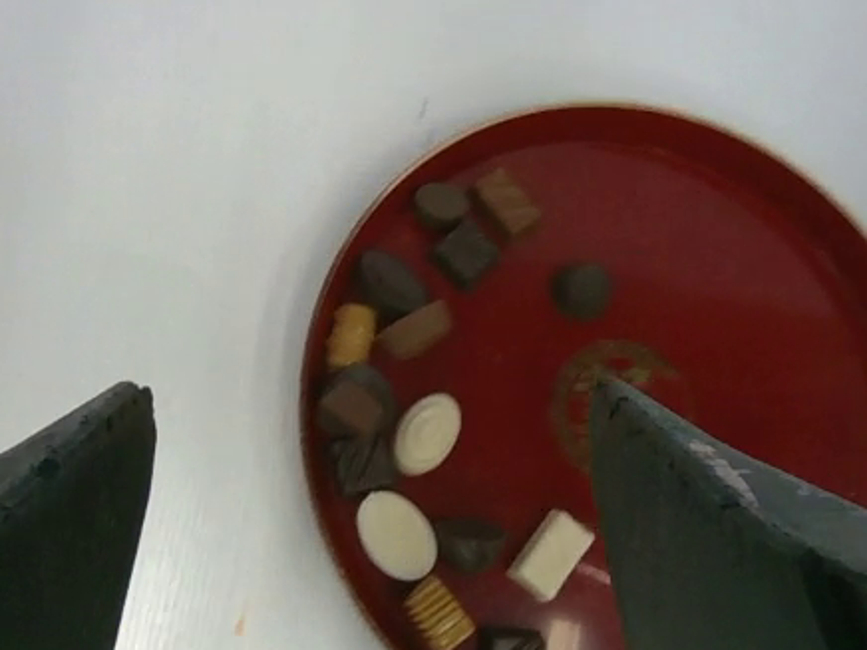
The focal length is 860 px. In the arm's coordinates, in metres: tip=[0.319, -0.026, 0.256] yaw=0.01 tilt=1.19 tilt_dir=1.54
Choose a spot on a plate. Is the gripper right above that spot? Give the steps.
Plate: at (796, 309)
Where the gripper would land: (328, 496)
Offset right in the picture ≈ 0.234 m
Offset up in the picture ≈ 0.091 m
Picture right, in the arm's axes = (cos(yaw), sin(yaw)) = (cos(0.01), sin(0.01)) = (1.000, 0.010)
Picture up, in the arm's axes = (-sin(yaw), cos(yaw)) = (-0.010, 1.000)
Move = offset right · picture right + offset up · picture up = 0.234 · (1.000, 0.010) + 0.091 · (-0.010, 1.000) = (0.233, 0.093) m
Target = tip + move = (0.319, -0.026) + (0.233, 0.093) = (0.552, 0.067) m
Length of the move = √(0.233² + 0.093²) = 0.251 m
Lined up (within 0.02 m)? 0.251 ≥ 0.02, so no
